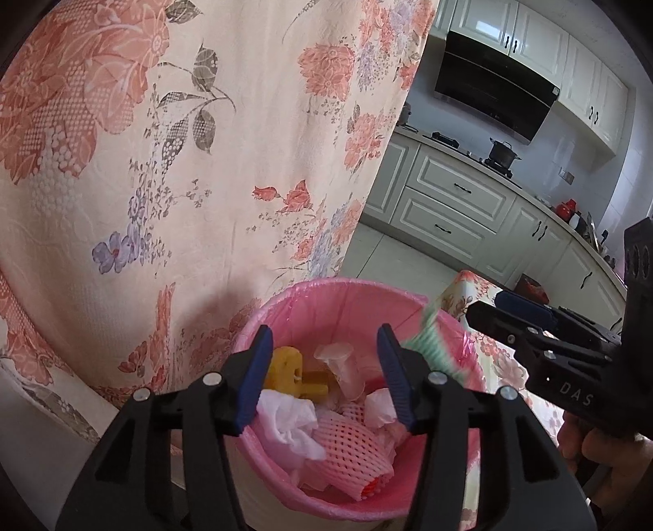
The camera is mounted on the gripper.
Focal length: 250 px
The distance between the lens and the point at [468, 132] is 1.585 metres.
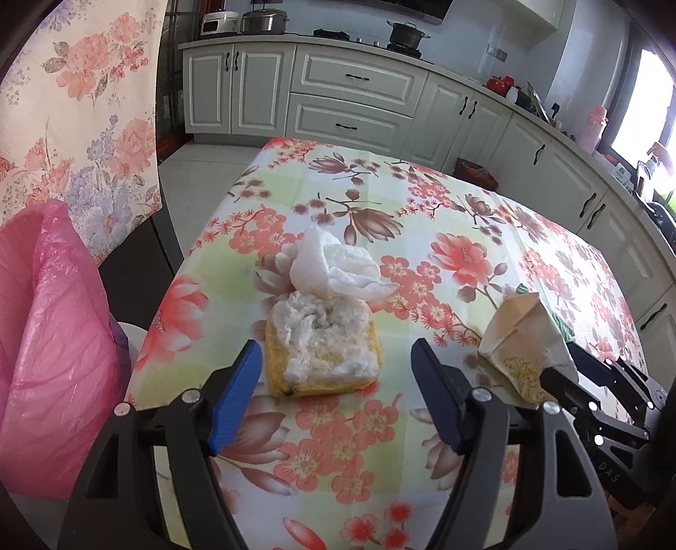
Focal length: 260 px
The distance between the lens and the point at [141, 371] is 0.128 metres.
